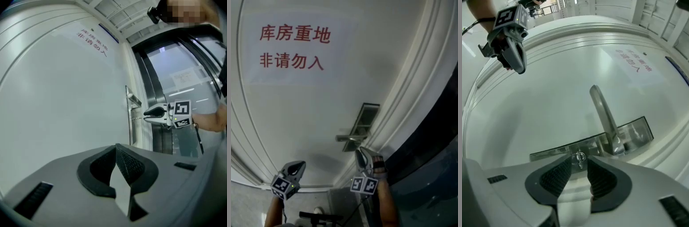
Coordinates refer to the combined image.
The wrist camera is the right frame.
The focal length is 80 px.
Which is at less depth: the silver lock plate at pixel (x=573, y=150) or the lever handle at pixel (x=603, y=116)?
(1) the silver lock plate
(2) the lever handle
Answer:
2
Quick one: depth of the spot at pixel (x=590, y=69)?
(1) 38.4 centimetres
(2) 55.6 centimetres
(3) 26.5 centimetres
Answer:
3
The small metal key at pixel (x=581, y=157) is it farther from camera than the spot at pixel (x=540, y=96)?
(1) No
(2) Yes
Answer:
1
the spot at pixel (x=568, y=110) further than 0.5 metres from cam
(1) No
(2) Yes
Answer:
1
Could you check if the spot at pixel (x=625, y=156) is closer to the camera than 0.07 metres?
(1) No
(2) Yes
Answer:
1
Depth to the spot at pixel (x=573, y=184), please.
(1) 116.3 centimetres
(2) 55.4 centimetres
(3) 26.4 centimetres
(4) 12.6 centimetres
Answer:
4
